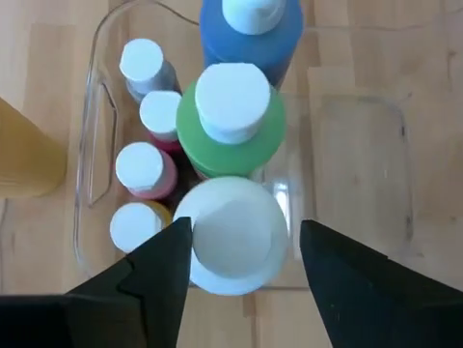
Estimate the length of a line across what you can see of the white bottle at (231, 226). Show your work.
Physical size ≈ 4.5 cm
Opposite edges: (217, 178), (250, 291)
Size in pixels = √((250 − 217)² + (291 − 178)²) = 118 px
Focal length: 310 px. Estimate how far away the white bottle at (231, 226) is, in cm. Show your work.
Depth = focal length × physical size / size in pixels = 310 × 4.5 / 118 = 11.8 cm
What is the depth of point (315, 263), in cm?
9.3
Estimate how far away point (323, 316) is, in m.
0.09
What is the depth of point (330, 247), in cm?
8.3
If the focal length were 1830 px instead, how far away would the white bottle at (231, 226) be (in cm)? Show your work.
Depth = focal length × physical size / size in pixels = 1830 × 4.5 / 118 = 69.8 cm
